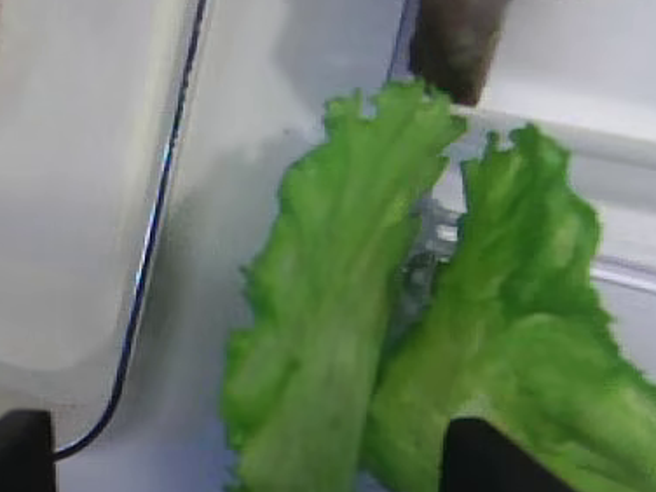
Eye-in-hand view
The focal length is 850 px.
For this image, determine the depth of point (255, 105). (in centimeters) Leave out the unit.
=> 23.8
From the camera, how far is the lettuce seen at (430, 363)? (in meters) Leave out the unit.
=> 0.177
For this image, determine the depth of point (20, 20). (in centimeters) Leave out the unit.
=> 24.8
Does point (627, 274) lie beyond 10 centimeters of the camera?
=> yep
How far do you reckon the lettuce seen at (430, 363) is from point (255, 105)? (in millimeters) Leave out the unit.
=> 97
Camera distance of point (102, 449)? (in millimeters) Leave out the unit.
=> 251
